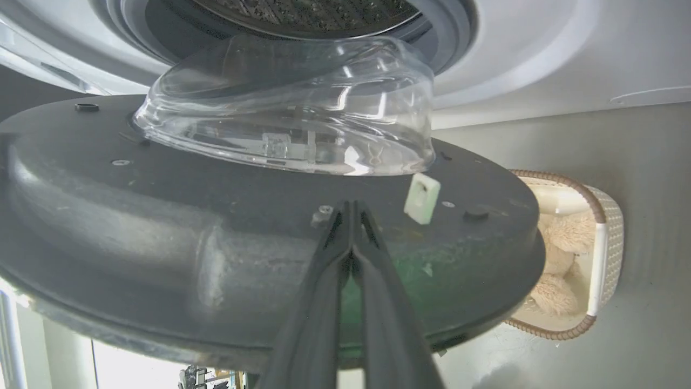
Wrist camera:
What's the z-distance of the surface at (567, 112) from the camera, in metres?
0.434
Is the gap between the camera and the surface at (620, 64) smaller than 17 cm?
Nope
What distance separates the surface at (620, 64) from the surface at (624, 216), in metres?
0.301
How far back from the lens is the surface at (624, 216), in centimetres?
39.3
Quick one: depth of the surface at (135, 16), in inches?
8.5
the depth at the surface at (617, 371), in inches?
15.6
